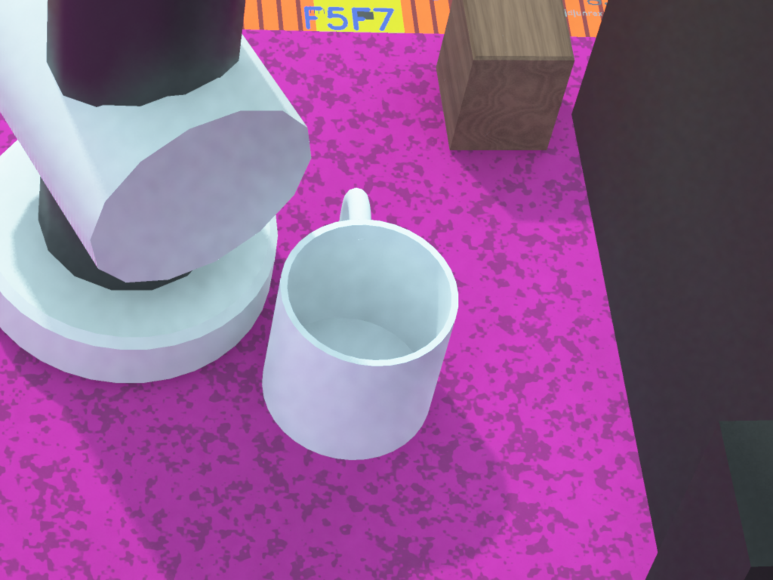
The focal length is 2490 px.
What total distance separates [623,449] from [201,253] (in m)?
0.221

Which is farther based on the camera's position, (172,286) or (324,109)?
(324,109)

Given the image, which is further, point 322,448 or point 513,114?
point 513,114

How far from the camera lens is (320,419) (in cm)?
110.8

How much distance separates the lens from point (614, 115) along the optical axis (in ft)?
3.440

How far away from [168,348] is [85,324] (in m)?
0.038

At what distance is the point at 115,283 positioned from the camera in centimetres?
111.8

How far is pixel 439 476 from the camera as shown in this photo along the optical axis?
3.712ft

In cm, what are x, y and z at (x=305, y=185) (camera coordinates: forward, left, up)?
(121.8, 4.0, 5.1)

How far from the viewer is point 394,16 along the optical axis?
2.312 m

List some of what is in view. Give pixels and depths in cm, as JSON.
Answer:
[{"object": "block", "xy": [503, 73], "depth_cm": 119.8}]

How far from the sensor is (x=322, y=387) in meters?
1.088

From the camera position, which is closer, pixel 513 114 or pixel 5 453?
pixel 5 453

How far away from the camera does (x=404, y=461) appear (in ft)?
3.718

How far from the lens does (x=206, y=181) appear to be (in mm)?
1045

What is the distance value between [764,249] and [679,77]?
4.68 inches

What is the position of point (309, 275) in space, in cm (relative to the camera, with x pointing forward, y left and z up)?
(112.8, 3.5, 0.7)

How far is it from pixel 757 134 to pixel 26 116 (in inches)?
13.29
